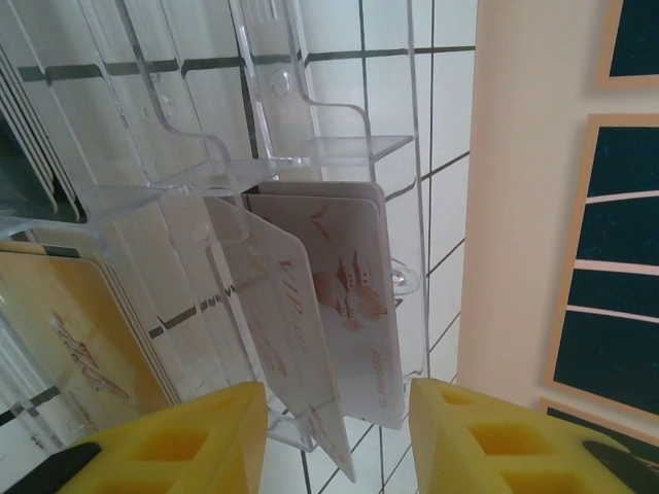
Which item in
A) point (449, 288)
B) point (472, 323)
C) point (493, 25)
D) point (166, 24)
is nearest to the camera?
point (166, 24)

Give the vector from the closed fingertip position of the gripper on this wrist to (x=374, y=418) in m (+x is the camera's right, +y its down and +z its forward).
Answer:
(0.014, 0.025, 0.050)

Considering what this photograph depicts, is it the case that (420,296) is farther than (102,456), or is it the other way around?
(420,296)

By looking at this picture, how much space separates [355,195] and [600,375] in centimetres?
50.1

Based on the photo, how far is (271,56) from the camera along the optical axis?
19.0 cm

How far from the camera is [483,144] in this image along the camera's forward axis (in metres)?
0.43

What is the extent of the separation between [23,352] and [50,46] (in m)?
0.10

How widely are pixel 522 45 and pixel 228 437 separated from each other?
0.44m

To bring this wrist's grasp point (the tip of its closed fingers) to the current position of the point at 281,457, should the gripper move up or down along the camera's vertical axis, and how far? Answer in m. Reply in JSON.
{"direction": "down", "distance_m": 0.097}

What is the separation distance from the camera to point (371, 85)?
0.26 metres

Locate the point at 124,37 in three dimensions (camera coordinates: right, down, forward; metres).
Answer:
(-0.070, -0.073, 0.137)

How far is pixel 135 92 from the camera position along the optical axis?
0.469ft

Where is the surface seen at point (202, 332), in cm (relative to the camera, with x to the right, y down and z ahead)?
(-5.9, 3.8, 18.8)

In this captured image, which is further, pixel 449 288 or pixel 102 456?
pixel 449 288

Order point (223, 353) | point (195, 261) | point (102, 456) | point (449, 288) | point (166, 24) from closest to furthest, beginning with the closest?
point (102, 456), point (166, 24), point (195, 261), point (223, 353), point (449, 288)

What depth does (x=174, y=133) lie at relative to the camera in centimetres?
15.6

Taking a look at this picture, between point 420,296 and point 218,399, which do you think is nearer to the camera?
point 218,399

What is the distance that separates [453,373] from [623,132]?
0.34 m

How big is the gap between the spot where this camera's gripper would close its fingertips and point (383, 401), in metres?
0.05

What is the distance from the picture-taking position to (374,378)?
131mm

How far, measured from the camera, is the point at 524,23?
1.240 ft

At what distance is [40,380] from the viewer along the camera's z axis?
13.6 centimetres

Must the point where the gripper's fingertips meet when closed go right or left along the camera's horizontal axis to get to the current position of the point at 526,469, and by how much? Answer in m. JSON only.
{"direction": "right", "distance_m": 0.026}

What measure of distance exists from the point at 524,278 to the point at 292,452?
0.34 metres

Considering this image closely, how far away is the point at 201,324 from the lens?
0.19 meters

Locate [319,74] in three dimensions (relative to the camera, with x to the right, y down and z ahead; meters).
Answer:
(-0.005, -0.096, 0.219)
